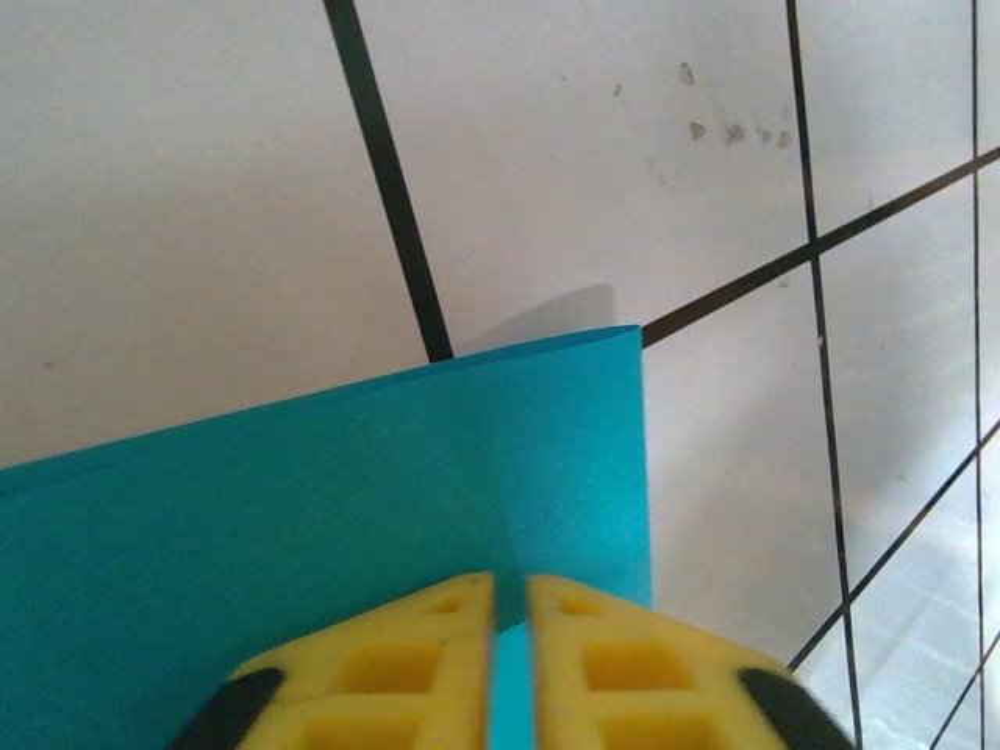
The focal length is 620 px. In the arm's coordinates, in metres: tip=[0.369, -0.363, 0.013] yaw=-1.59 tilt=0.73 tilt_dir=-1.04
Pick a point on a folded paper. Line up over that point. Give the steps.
Folded paper: pixel (314, 517)
Spot straight below the gripper: (495, 597)
Offset right in the image ≈ -0.029 m
Offset up in the image ≈ 0.020 m
Image right, in the arm's axes = (cos(yaw), sin(yaw)) = (cos(-1.59), sin(-1.59)) = (-0.019, -1.000)
Image up, in the arm's axes = (-sin(yaw), cos(yaw)) = (1.000, -0.019)
Move = offset right × image right + offset up × image up = -0.029 × (-0.019, -1.000) + 0.020 × (1.000, -0.019) = (0.021, 0.029) m
Goal = tip + move = (0.369, -0.363) + (0.021, 0.029) = (0.390, -0.334) m
Length of the move = √(0.021² + 0.029²) = 0.036 m
Lined up to begin with (within 0.02 m)? 0.036 ≥ 0.02, so no
